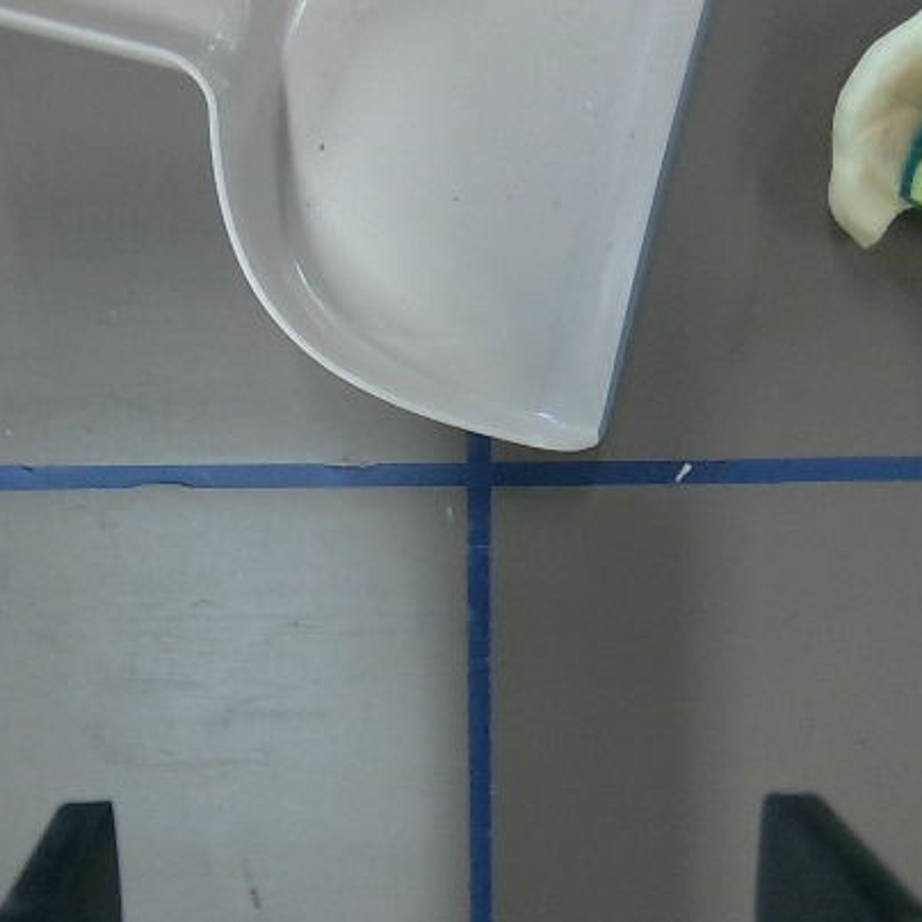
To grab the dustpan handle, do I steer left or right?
left

